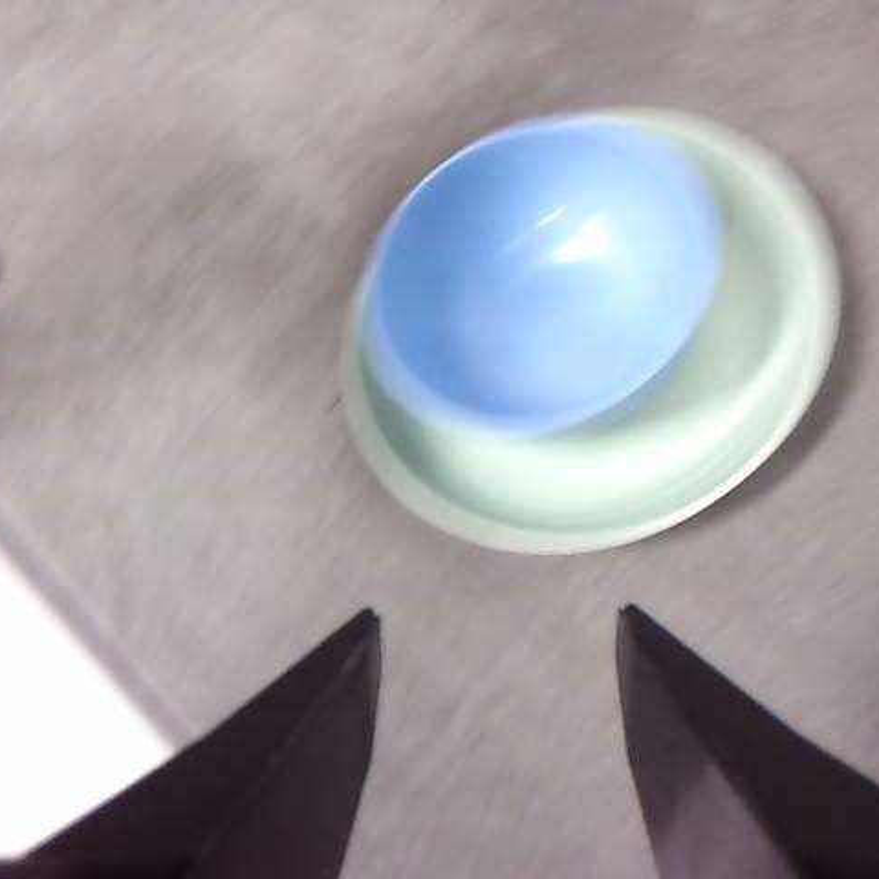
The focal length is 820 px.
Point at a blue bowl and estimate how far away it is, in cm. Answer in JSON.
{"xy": [542, 273], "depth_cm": 36.8}
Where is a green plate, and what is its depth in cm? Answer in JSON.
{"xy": [616, 480], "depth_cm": 32.9}
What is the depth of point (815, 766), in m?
0.079
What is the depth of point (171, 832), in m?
0.070
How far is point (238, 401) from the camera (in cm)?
40.6
